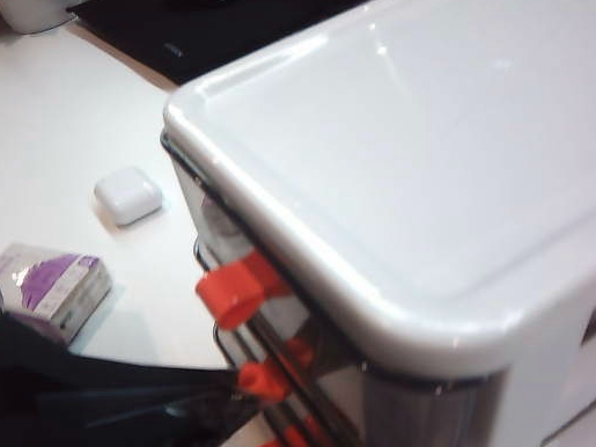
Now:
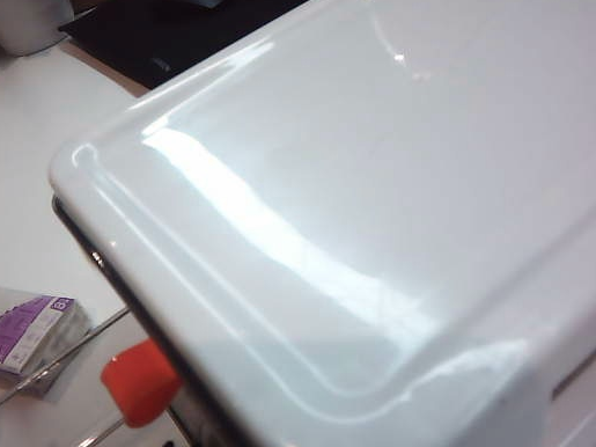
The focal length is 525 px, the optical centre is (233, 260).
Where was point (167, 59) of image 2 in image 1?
[180, 46]
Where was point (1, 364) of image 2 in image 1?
[32, 312]
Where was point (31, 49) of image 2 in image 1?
[38, 27]
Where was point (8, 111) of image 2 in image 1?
[16, 86]
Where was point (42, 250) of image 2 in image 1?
[58, 216]
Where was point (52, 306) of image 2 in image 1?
[79, 262]
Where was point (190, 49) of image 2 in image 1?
[201, 38]
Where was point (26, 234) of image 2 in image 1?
[41, 201]
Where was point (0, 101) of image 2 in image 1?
[7, 75]
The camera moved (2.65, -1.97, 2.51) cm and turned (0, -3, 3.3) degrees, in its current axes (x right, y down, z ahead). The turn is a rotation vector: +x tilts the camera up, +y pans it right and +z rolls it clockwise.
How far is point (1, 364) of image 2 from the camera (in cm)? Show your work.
In image 1: (32, 312)
Lens distortion: small
With the camera's turn undone = (32, 312) rotated by (0, 3, -3.3) degrees = (66, 322)
Disparity in x = 66 - 1 = 65 px
Pixels from centre = 66 - 233 = -167 px
Depth = (focal length · move right - pixels from centre · move ahead) / disparity = (525 · 2.65 - (-167) · 2.51) / 65 = (1391.25 - (-419.17)) / 65 = 1810.42 / 65 = 27.9 cm
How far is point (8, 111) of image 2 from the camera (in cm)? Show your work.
In image 1: (16, 86)
Lens distortion: small
With the camera's turn undone = (16, 86) rotated by (0, 3, -3.3) degrees = (38, 101)
Disparity in x = 38 - 8 = 30 px
Pixels from centre = 38 - 233 = -195 px
Depth = (focal length · move right - pixels from centre · move ahead) / disparity = (525 · 2.65 - (-195) · 2.51) / 30 = (1391.25 - (-489.45)) / 30 = 1880.7 / 30 = 62.7 cm
